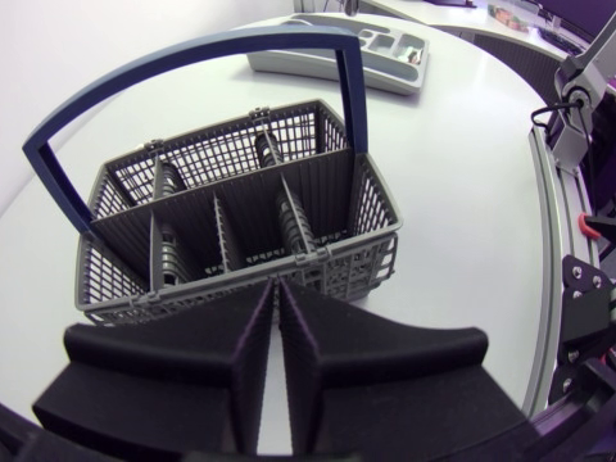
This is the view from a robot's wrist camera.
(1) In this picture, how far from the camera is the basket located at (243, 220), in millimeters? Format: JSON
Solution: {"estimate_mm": 223}
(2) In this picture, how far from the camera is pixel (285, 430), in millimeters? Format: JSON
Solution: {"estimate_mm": 201}
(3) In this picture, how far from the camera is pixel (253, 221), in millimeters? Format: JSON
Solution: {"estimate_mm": 227}
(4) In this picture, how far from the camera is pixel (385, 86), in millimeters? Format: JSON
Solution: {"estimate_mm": 442}
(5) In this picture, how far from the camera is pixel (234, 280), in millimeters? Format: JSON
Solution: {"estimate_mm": 158}
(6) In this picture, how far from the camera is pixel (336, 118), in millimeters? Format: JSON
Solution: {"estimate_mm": 227}
